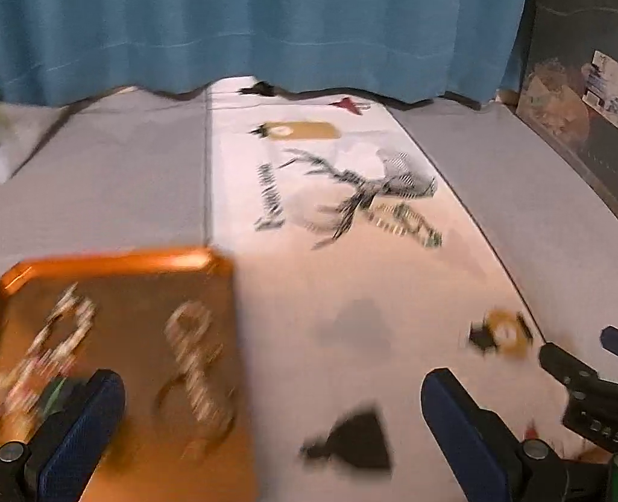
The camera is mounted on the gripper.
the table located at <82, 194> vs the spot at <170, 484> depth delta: 203 mm
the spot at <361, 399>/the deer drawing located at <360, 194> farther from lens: The deer drawing located at <360, 194>
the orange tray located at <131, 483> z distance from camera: 199 mm
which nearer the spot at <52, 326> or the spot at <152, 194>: The spot at <52, 326>
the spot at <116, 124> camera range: 536 mm
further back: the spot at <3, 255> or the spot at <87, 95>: The spot at <87, 95>
